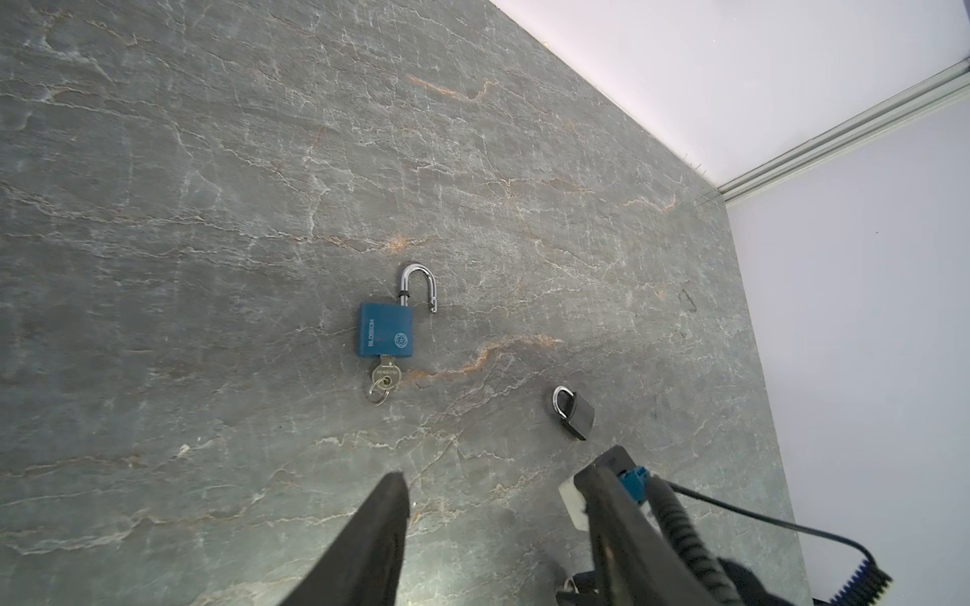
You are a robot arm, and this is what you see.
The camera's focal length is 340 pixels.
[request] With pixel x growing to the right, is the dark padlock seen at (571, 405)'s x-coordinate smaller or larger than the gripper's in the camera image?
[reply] Larger.
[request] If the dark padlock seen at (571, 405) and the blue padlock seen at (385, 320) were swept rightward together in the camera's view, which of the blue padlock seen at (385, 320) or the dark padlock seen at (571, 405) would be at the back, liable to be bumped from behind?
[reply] The blue padlock.
